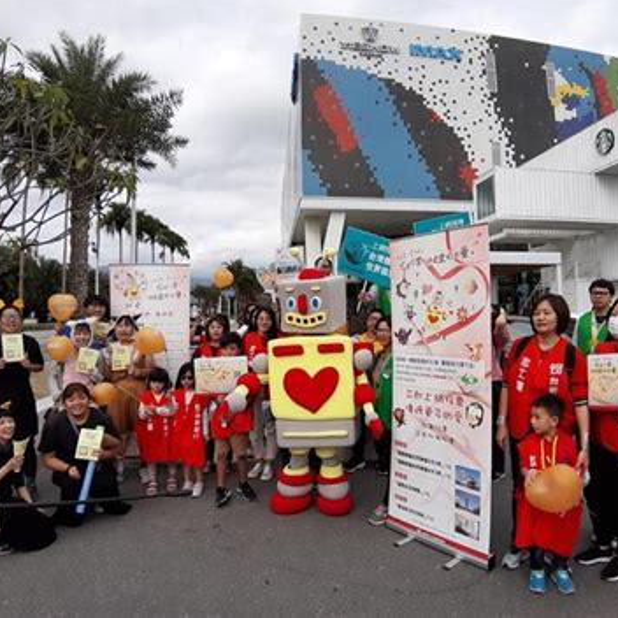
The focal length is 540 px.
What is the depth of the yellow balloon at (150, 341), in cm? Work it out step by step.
Edge pixels: (134, 343), (165, 343)
True size ≈ 28.0 cm
Apparent size = 165 - 134 = 31 px
Distance = focal length * true size / apparent size = 540 * 28.0 / 31 = 487.7 cm
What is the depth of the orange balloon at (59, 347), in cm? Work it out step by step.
Edge pixels: (45, 349), (74, 349)
True size ≈ 24.8 cm
Apparent size = 74 - 45 = 29 px
Distance = focal length * true size / apparent size = 540 * 24.8 / 29 = 461.8 cm
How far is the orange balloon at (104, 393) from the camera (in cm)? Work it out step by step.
Edge pixels: (90, 392), (117, 392)
True size ≈ 21.7 cm
Apparent size = 117 - 90 = 27 px
Distance = focal length * true size / apparent size = 540 * 21.7 / 27 = 434.0 cm
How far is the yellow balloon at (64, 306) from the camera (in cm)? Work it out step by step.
Edge pixels: (47, 307), (78, 307)
True size ≈ 29.2 cm
Apparent size = 78 - 47 = 31 px
Distance = focal length * true size / apparent size = 540 * 29.2 / 31 = 508.6 cm
